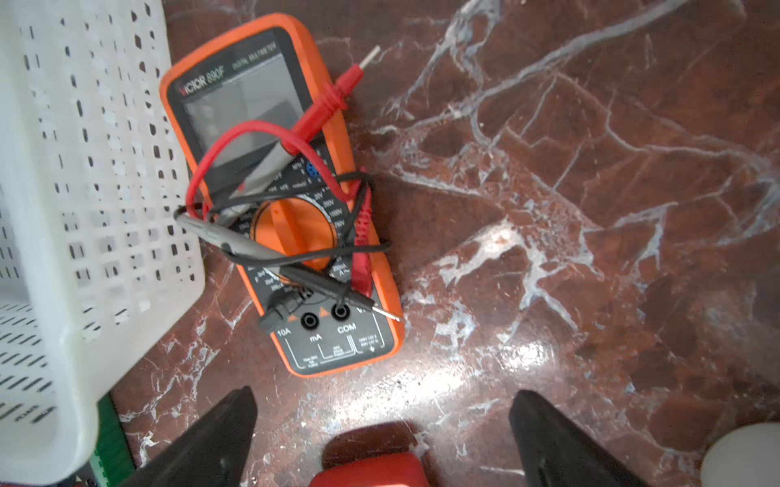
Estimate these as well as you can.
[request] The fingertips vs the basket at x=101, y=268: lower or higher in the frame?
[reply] lower
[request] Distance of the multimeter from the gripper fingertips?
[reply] 142 mm
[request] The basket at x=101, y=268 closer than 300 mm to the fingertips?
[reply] yes
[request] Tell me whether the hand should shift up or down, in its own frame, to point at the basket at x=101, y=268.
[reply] up
